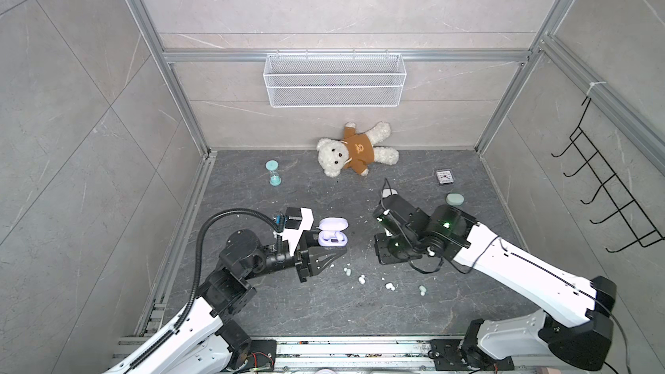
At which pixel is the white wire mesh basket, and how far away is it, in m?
(288, 85), 1.021 m
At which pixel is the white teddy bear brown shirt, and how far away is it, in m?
(356, 151), 1.128 m
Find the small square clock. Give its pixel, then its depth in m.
(444, 176), 1.115 m
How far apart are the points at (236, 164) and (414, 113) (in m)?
0.746
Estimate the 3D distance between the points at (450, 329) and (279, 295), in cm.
48.8
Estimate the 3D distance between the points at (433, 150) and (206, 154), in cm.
97.7
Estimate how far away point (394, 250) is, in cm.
60.6
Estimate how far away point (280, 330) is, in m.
0.793
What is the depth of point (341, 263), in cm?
91.4
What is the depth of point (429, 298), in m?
0.849
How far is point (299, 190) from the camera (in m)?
1.103
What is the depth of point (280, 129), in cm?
119.5
